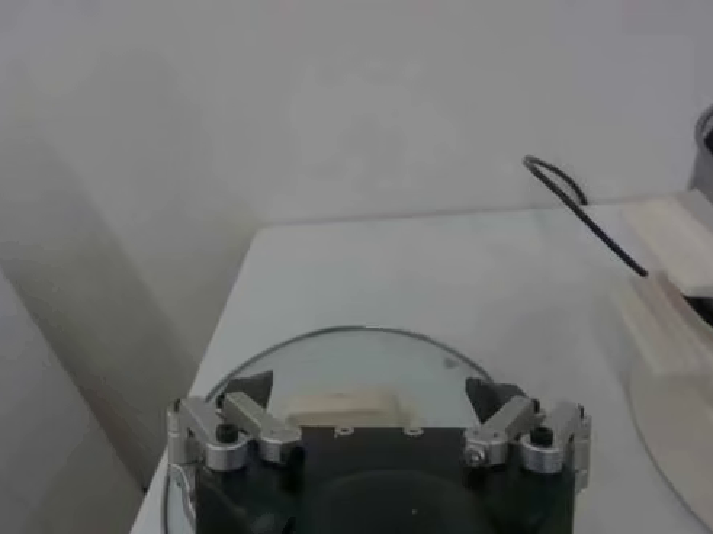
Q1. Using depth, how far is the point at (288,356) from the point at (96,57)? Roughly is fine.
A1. 41 cm

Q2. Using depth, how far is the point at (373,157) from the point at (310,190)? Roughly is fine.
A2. 9 cm

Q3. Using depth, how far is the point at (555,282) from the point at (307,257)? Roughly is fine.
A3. 28 cm

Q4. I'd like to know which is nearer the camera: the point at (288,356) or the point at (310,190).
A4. the point at (288,356)

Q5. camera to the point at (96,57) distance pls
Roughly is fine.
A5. 53 cm

